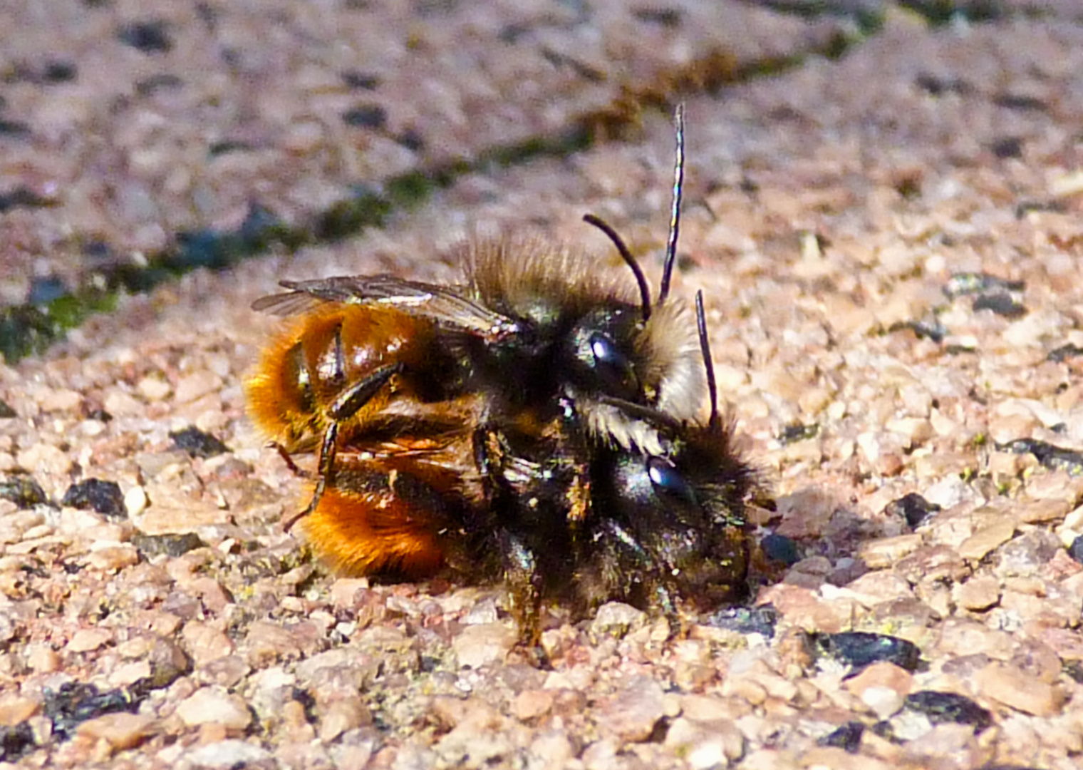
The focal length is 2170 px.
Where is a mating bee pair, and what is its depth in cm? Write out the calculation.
Pixel: (511, 430)
Edge pixels: (260, 361), (749, 490)
Span in pixels = √((749 − 260)² + (490 − 361)²) = 506 px
True span ≈ 1.5 cm
Distance from the camera = focal length × true span / span in pixels = 2170 × 1.5 / 506 = 6.4 cm
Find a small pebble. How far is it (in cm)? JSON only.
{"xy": [214, 709], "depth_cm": 5.7}
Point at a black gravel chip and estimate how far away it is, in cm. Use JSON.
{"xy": [870, 649], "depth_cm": 5.9}
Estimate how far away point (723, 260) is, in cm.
8.2
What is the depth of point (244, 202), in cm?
8.4
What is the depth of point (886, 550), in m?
0.065
